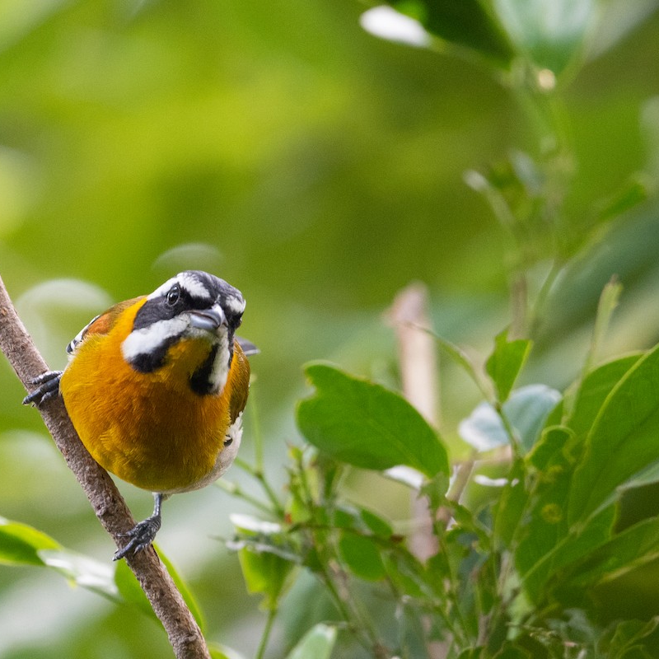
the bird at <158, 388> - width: 56 mm
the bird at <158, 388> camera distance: 399 mm
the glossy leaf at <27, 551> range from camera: 348 mm
